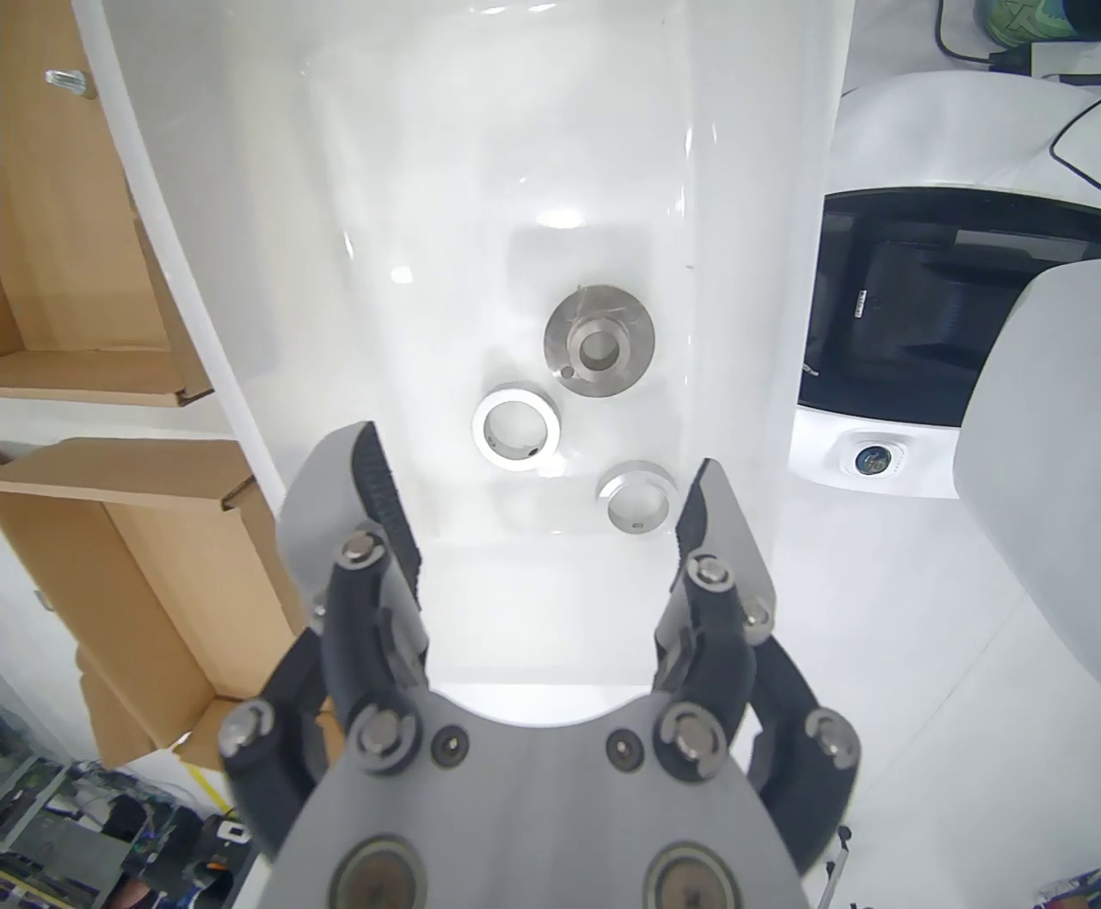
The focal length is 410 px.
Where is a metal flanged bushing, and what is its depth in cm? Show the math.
Position in the image: (598, 339)
Endpoints: (599, 285), (599, 396)
Size in pixels = 396 - 285 = 111 px
True size ~ 5.6 cm
Distance from the camera = focal length * true size / size in pixels = 410 * 5.6 / 111 = 20.7 cm
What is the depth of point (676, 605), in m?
0.088
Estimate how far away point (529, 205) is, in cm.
19.3
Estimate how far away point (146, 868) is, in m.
2.119
